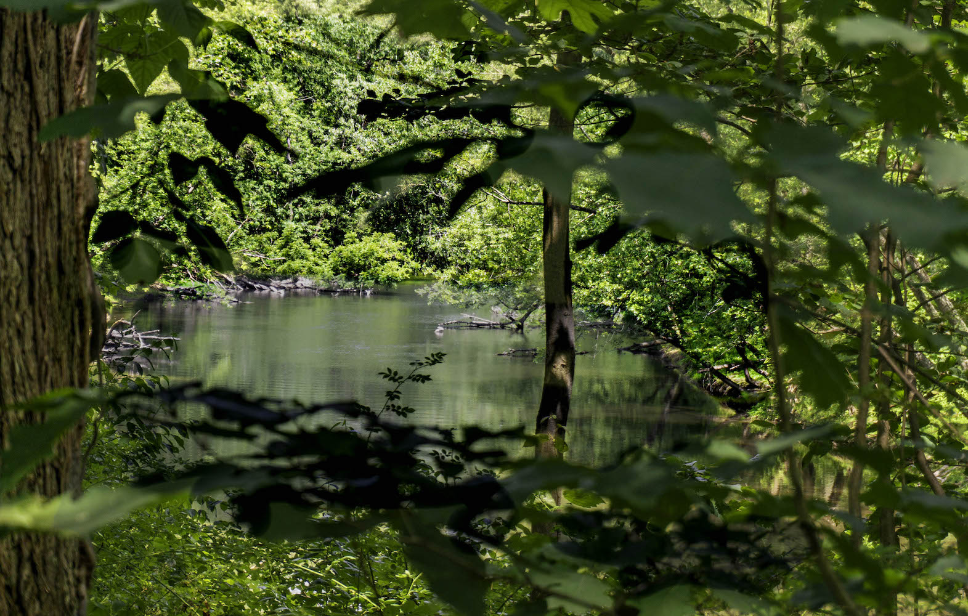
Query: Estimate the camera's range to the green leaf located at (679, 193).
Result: roughly 0.735 m
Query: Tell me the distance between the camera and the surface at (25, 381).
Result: roughly 0.823 m
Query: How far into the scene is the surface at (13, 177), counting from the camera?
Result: roughly 0.822 m
